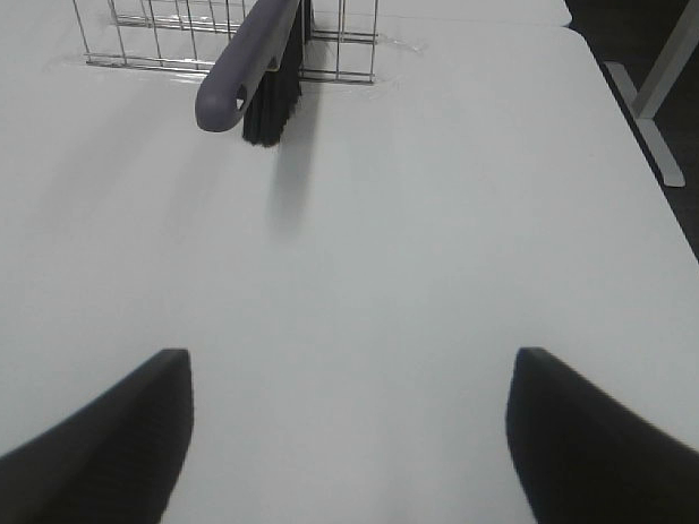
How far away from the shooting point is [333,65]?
0.61 metres

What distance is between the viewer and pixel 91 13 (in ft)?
2.11

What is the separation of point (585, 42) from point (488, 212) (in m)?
0.34

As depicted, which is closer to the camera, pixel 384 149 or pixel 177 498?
pixel 177 498

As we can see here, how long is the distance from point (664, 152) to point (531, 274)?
152.4 cm

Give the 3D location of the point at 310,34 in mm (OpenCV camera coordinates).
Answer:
(-44, -259, 638)

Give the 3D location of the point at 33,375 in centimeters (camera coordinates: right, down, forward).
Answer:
(-20.2, 7.2, 36.9)

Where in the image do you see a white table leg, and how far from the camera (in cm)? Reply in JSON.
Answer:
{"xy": [657, 94], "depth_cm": 167.2}

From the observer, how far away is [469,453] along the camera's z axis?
356mm

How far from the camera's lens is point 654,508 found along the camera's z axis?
0.07m

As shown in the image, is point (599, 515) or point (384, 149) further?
point (384, 149)

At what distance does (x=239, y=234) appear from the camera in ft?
1.49

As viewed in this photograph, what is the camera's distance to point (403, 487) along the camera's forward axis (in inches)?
13.41

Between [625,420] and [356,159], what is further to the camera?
[356,159]

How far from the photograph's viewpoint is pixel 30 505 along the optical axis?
6.5 cm

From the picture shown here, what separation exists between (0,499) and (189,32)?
652 millimetres

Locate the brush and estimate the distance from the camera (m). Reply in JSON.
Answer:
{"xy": [255, 65], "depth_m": 0.385}

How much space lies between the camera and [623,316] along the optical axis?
0.43 metres

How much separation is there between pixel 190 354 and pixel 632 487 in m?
0.34
